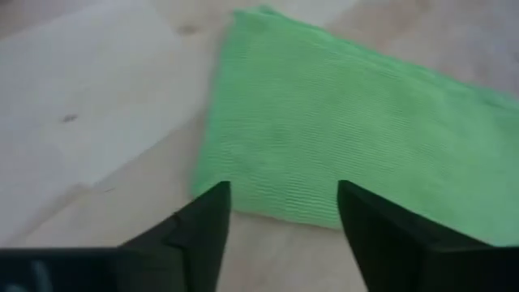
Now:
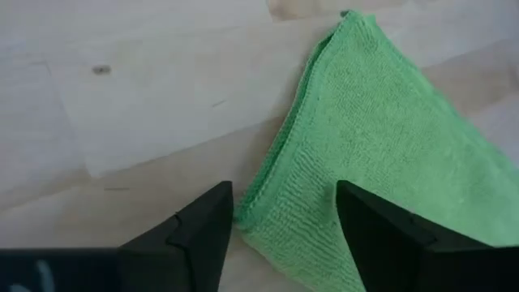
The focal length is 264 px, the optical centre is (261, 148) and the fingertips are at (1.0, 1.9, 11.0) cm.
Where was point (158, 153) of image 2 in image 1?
[128, 157]
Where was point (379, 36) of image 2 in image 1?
[270, 16]
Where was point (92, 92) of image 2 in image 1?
[69, 134]
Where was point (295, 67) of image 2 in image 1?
[210, 68]
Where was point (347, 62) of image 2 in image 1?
[249, 48]
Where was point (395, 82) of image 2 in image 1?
[298, 45]
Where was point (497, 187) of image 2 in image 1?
[417, 94]
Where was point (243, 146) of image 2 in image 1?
[188, 138]
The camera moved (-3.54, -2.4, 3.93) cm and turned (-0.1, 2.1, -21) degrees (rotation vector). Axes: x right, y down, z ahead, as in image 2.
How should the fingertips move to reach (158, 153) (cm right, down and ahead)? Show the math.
Match in image 1: (128, 157)
Lens distortion: small
Corrected for the turn = (128, 157) rotated by (0.1, -2.1, 21) degrees = (122, 106)
Disparity in y = 106 - 153 = -47 px
Pixels from centre = 106 - 148 = -42 px
Depth = (focal length · move down - pixels from centre · move ahead) / disparity = (264 · (-2.4) - (-42) · 3.93) / (-47) = (-633.6 - (-165.06)) / (-47) = -468.54 / (-47) = 10.0 cm
Right of the camera = (x - centre x) · depth / focal length = (158 - 261) · 10.0 / 264 = -3.9 cm
Down from the camera = (y - centre y) · depth / focal length = (153 - 148) · 10.0 / 264 = 0.2 cm
Offset = (right, down, depth) - fingertips = (-3.9, 0.2, 10.0) - (1.0, 1.9, 11.0) = (-4.9, -1.7, -1.0) cm
Is that point where the fingertips would close? no
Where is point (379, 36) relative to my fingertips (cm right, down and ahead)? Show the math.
Match in image 1: (270, 16)
Lens distortion: small
Corrected for the turn = (270, 16) rotated by (0.1, -2.1, 21) degrees = (307, 26)
Disparity in x = 307 - 379 = -72 px
Pixels from centre = 307 - 261 = 46 px
Depth = (focal length · move right - pixels from centre · move ahead) / disparity = (264 · (-3.54) - 46 · 3.93) / (-72) = (-934.56 - 180.78) / (-72) = -1115.34 / (-72) = 15.5 cm
Right of the camera ≈ 7.1 cm
Down from the camera ≈ -6.7 cm
Offset = (right, down, depth) - fingertips = (7.1, -6.7, 15.5) - (1.0, 1.9, 11.0) = (6.1, -8.6, 4.5) cm
Is that point where the fingertips would close? no
